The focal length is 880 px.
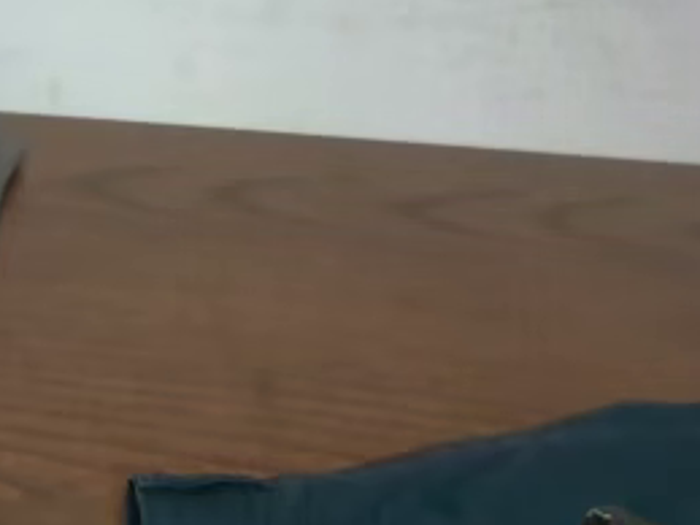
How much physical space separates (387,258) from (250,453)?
0.180 metres

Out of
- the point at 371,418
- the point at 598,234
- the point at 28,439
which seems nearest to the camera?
the point at 28,439

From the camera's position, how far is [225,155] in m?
0.573

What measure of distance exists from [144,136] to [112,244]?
0.141 meters

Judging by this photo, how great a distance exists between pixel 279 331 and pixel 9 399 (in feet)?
0.436

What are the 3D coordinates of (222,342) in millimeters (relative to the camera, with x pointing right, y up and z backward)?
(-59, -37, -406)

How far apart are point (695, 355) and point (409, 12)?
269 mm

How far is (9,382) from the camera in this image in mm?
350

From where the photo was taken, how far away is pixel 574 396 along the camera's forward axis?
0.426 m

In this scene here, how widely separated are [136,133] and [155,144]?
0.061 feet

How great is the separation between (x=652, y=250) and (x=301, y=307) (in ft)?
0.773

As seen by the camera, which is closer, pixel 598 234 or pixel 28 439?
pixel 28 439

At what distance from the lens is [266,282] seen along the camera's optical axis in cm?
45.6

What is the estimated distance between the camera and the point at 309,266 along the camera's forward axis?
1.566ft

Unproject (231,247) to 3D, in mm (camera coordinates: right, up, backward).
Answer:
(-66, 8, -478)

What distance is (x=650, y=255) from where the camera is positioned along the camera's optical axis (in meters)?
0.559

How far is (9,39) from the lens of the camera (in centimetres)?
54.0

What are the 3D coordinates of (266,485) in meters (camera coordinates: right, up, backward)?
(-0.032, -0.084, -0.332)

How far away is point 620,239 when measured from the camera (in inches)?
22.42

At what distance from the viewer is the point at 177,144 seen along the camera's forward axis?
22.70 inches

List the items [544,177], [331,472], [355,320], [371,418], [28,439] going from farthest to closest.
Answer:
[544,177] > [355,320] > [371,418] > [331,472] > [28,439]

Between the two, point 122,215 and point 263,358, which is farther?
point 122,215

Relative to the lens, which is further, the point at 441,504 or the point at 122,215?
the point at 122,215
